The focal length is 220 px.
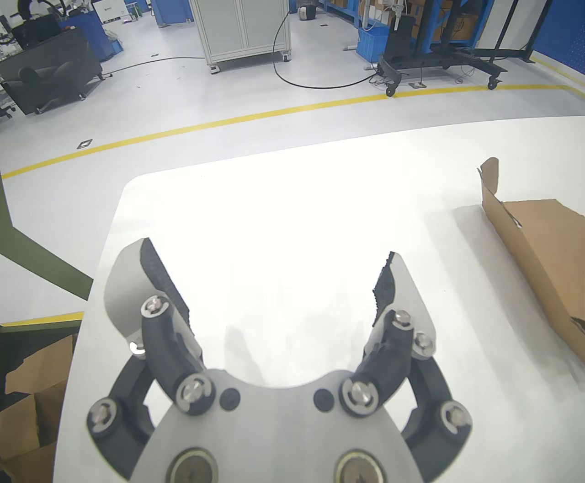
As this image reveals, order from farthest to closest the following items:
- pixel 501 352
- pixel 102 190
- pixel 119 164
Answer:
pixel 119 164 → pixel 102 190 → pixel 501 352

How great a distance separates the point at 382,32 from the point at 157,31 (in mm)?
4608

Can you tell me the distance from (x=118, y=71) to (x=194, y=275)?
4.400 meters

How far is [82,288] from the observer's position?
0.250 meters

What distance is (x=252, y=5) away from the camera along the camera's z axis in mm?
2075

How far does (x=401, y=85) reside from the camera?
1.840 metres

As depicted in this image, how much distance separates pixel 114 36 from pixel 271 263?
5.707 meters

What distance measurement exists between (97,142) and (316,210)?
2.352m

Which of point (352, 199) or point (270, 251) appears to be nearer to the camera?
point (270, 251)

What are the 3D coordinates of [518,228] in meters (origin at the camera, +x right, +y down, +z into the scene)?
(0.219, -0.016, 0.185)

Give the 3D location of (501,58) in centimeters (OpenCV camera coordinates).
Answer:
(248.7, -210.0, 212.4)

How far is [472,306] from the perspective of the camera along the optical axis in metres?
0.201

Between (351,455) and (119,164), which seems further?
(119,164)

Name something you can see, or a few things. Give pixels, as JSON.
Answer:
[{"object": "carton", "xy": [534, 246]}]

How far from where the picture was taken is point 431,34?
174.6 centimetres

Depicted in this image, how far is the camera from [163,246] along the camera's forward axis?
0.265 meters

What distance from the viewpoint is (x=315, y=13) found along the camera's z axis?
12.335 feet

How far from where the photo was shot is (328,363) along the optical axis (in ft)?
0.614
